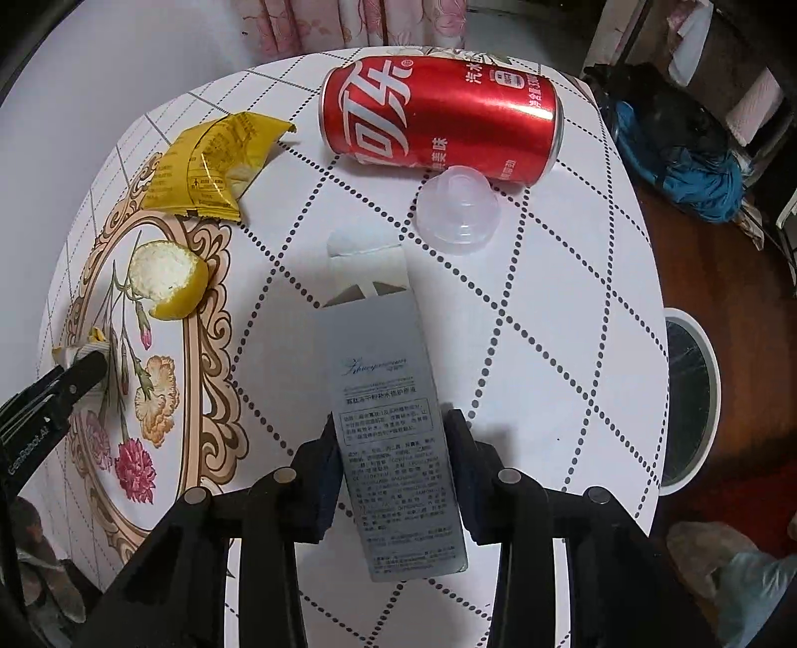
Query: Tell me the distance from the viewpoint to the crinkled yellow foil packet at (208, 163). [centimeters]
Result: approx. 12.0 centimeters
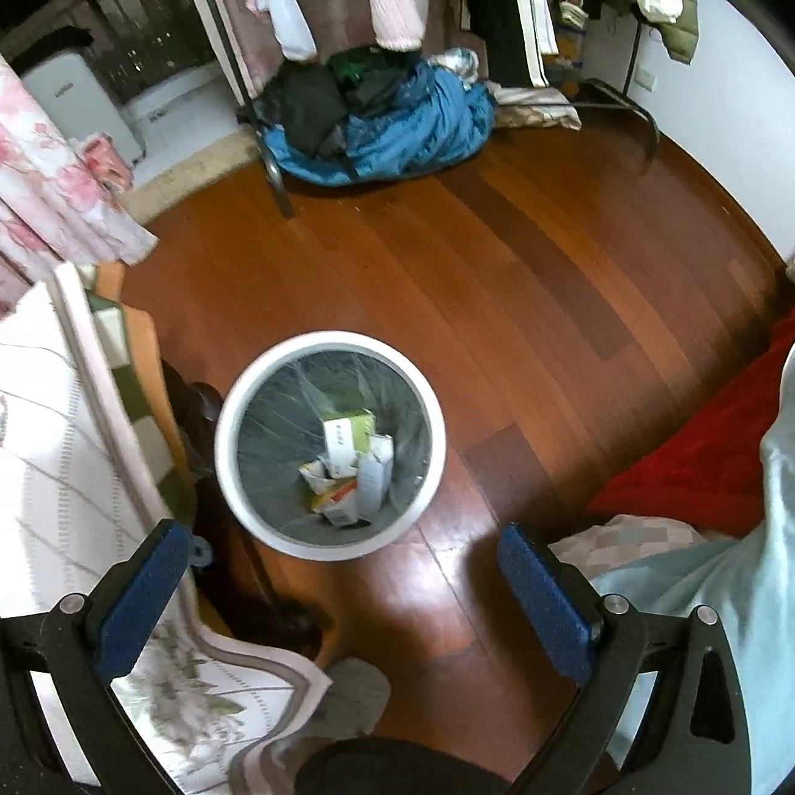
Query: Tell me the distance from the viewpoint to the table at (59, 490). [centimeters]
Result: approx. 24.8 centimeters
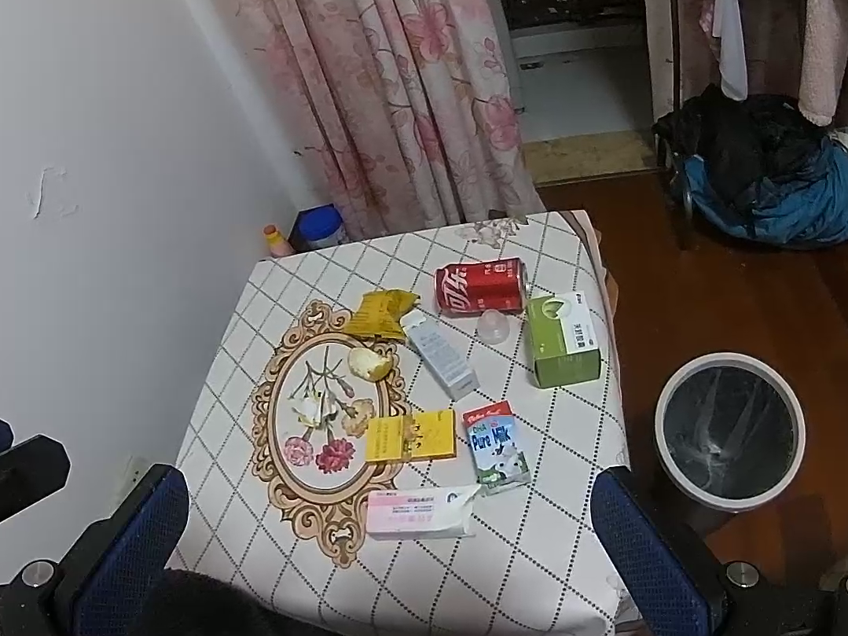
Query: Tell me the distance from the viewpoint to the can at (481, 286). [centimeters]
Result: approx. 57.2 centimeters
